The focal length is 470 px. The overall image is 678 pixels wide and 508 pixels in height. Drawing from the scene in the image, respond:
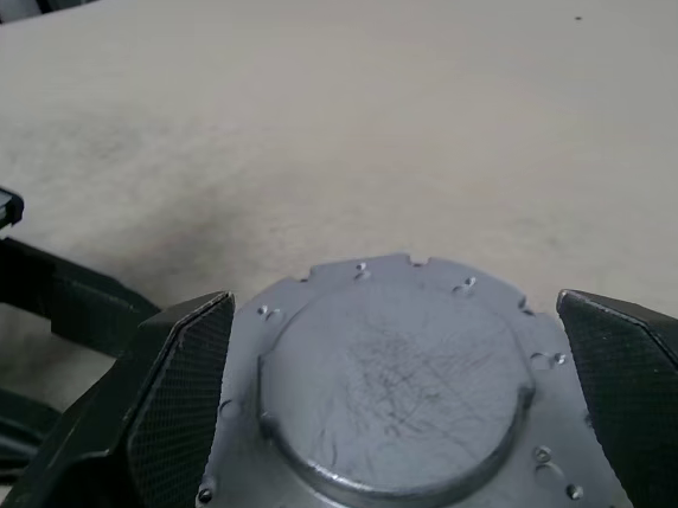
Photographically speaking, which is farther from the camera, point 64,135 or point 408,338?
point 64,135

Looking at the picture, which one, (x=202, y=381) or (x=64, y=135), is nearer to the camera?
(x=202, y=381)

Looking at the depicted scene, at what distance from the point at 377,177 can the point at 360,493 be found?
154 millimetres

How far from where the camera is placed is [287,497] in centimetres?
8.5

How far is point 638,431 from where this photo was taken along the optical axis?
0.07m

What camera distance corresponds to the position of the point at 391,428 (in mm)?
87

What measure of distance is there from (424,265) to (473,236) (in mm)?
63

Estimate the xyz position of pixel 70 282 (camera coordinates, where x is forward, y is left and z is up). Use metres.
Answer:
(0.133, 0.077, -0.008)

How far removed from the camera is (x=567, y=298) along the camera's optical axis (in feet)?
0.30

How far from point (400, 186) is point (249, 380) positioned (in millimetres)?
128

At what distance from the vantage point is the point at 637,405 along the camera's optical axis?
0.07 metres

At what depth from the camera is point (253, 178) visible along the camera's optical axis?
223 millimetres

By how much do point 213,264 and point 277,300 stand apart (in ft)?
0.24

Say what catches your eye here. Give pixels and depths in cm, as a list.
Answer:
- lid (394, 385): 9.3 cm

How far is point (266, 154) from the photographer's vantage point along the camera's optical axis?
0.777ft

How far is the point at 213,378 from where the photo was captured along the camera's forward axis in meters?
0.09

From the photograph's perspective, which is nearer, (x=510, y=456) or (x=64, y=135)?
(x=510, y=456)

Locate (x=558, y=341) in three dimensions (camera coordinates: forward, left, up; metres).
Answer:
(0.106, -0.050, -0.020)
